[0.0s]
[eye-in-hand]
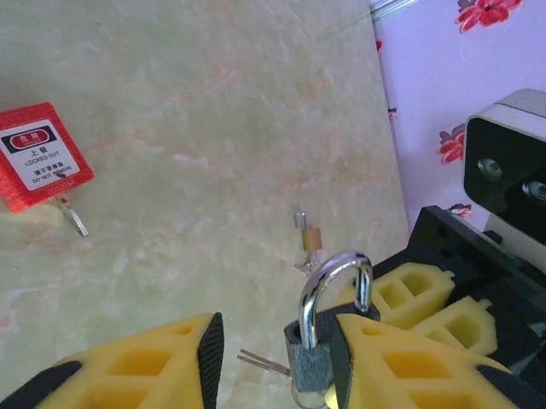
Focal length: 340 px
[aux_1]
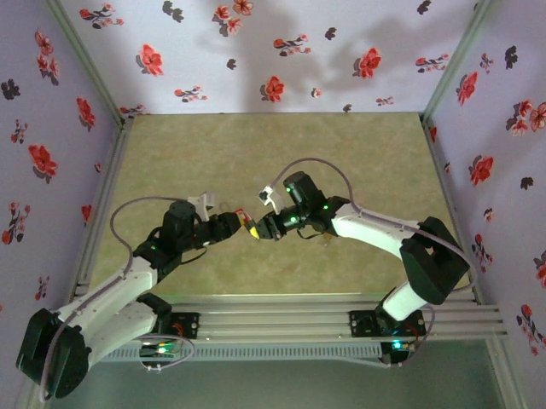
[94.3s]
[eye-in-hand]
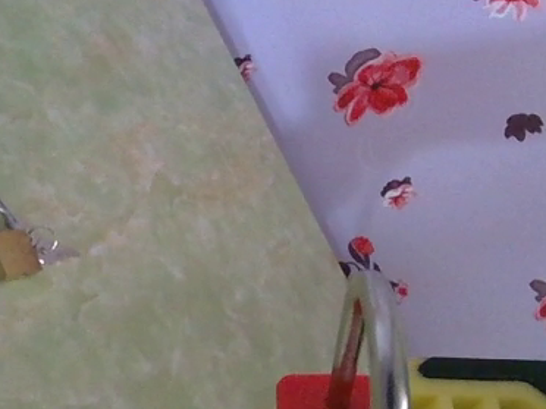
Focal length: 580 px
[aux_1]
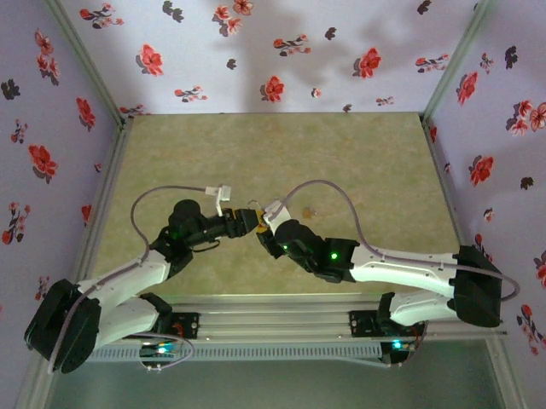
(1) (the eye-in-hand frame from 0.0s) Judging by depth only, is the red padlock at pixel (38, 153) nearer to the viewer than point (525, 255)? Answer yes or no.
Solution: No.
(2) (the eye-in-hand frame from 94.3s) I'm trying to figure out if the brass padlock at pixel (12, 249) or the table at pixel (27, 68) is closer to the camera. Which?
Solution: The brass padlock.
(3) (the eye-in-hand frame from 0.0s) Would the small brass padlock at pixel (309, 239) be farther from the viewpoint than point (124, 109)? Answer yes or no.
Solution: Yes.
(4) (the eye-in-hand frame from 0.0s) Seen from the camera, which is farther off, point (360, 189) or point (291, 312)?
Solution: Point (360, 189).
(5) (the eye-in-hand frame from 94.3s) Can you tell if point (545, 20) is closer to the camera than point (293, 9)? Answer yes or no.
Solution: Yes.
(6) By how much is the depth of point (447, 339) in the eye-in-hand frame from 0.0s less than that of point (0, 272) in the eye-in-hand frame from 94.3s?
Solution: 177 mm.
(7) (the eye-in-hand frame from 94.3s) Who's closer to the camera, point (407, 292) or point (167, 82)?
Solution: Point (167, 82).
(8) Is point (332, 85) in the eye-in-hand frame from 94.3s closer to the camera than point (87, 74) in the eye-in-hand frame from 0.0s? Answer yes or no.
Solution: No.
